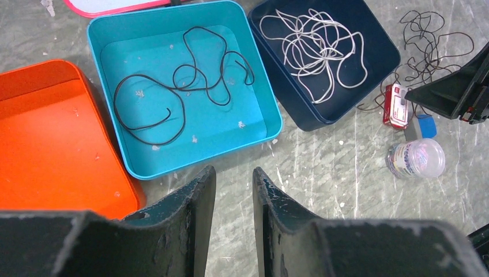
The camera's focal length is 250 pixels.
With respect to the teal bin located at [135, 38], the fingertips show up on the right side of the frame.
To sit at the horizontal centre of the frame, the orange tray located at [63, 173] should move right.
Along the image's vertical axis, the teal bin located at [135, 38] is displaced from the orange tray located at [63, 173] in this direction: up.
